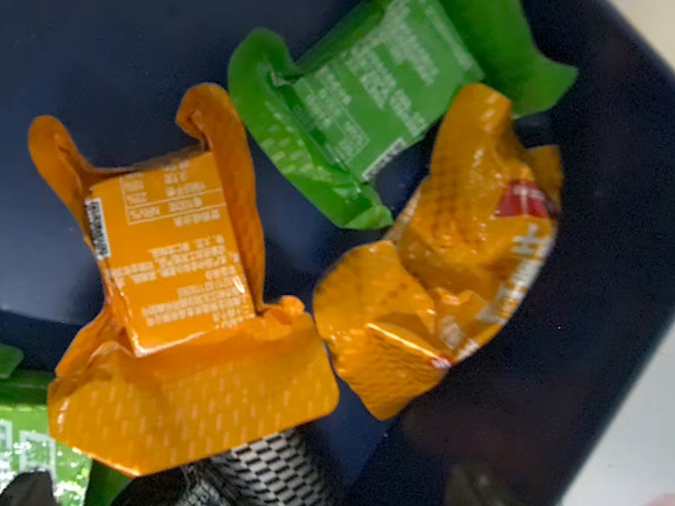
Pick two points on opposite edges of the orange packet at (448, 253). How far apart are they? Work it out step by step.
Real size ≈ 7.5 cm
Edge pixels: (351, 386), (525, 150)
Apparent size = sqrt((525 - 351)^2 + (386 - 150)^2) = 293 px
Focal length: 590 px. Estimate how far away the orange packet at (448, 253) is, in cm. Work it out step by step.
Distance from the camera = focal length * real size / apparent size = 590 * 7.5 / 293 = 15.1 cm
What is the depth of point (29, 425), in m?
0.142
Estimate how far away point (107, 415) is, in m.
0.142
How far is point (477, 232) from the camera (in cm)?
15.7
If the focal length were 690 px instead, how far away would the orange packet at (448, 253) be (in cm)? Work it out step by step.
Distance from the camera = focal length * real size / apparent size = 690 * 7.5 / 293 = 17.7 cm
